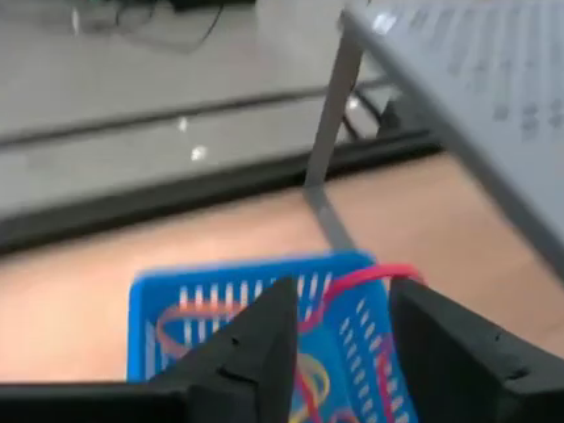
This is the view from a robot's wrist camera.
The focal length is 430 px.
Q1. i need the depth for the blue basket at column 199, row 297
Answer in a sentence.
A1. The z-distance from the camera to the blue basket at column 199, row 297 is 19.8 cm.

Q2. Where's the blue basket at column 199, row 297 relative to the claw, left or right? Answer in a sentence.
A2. Relative to the gripper, the blue basket at column 199, row 297 is on the left.

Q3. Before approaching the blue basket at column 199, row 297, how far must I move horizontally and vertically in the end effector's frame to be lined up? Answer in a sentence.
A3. To line the gripper up with the blue basket at column 199, row 297 in its own frame, it should move 6.0 cm left and 4.8 cm down.

